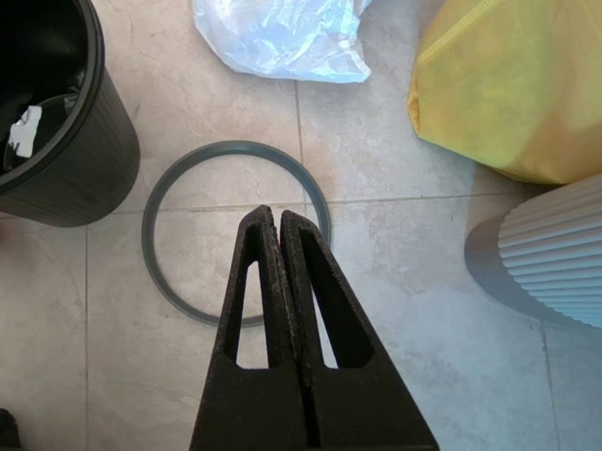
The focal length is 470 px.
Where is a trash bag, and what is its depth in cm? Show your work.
Position in the image: (276, 25)
Opposite edges: (200, 32), (357, 32)
Size in pixels = 357 - 200 = 157 px
True size: about 20.7 cm
Distance = focal length * true size / size in pixels = 470 * 20.7 / 157 = 62.0 cm
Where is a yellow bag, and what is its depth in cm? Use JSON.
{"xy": [549, 95], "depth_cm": 46.1}
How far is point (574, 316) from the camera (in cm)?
49.9
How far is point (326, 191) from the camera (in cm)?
63.7
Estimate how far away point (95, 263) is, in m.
0.635
